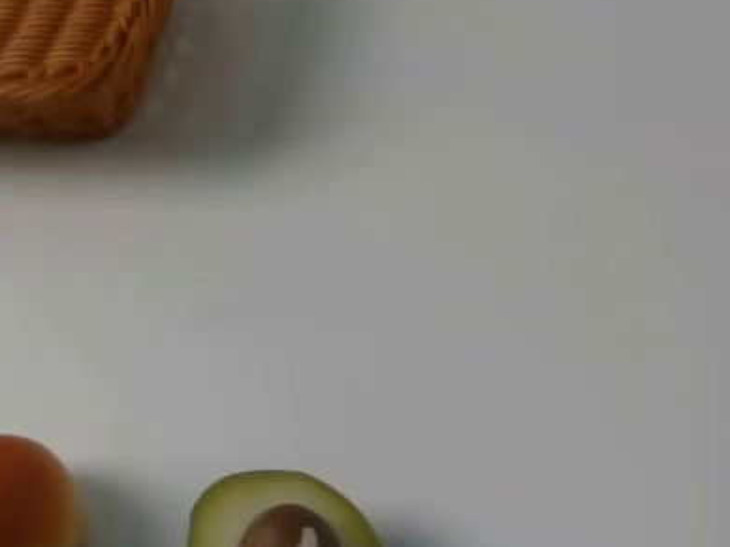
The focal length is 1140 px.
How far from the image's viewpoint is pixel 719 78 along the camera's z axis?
1.857 ft

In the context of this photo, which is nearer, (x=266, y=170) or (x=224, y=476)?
(x=224, y=476)

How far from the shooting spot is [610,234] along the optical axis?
0.514 meters

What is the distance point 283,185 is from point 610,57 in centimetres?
18.2

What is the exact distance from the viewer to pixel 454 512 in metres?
0.443

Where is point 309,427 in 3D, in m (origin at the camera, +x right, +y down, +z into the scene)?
(-0.022, 0.062, 0.469)

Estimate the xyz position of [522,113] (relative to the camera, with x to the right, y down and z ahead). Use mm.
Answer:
(78, -79, 562)

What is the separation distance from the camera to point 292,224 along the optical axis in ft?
1.746

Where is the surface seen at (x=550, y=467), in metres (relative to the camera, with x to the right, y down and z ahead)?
(0.072, 0.075, 0.450)

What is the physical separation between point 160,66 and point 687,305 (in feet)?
0.981

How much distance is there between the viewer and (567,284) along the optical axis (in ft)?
1.639

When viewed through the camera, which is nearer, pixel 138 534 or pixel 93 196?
pixel 138 534

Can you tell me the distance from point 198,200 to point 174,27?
5.14 inches

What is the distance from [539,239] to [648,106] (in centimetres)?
10.0

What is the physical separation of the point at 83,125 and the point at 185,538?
0.218 metres

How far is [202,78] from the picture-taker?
0.598 m

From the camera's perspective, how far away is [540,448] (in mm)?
456

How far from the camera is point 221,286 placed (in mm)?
515

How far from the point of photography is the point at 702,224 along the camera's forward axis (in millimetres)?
513

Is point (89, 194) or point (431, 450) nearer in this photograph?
point (431, 450)

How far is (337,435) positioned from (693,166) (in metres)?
0.212
